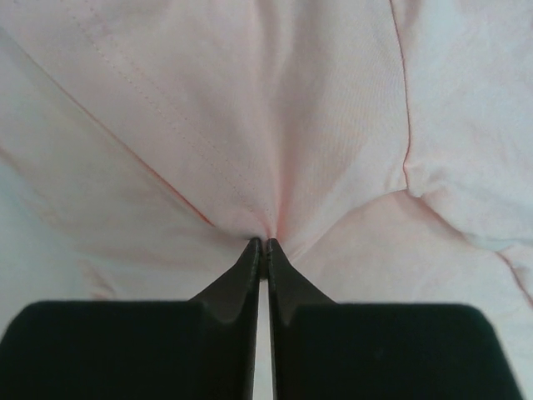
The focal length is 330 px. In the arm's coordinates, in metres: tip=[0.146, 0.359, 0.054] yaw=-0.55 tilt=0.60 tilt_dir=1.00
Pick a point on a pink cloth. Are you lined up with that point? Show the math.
Pink cloth: pixel (171, 128)
Where the gripper would land if lowered vertically: (263, 232)
Offset right in the image: about -0.047 m
Offset up in the image: about 0.051 m
Image right, in the arm's axes = (cos(yaw), sin(yaw)) = (cos(-0.55), sin(-0.55)) = (0.853, -0.523)
Image up, in the arm's axes = (-sin(yaw), cos(yaw)) = (0.523, 0.853)
Move = offset right * image right + offset up * image up = -0.047 * (0.853, -0.523) + 0.051 * (0.523, 0.853) = (-0.013, 0.068) m
New position = tip + move = (0.146, 0.359) + (-0.013, 0.068) = (0.133, 0.427) m
Length of the move = sqrt((-0.013)^2 + 0.068^2) = 0.069 m
Lined up (within 0.02 m)? 0.069 >= 0.02, so no
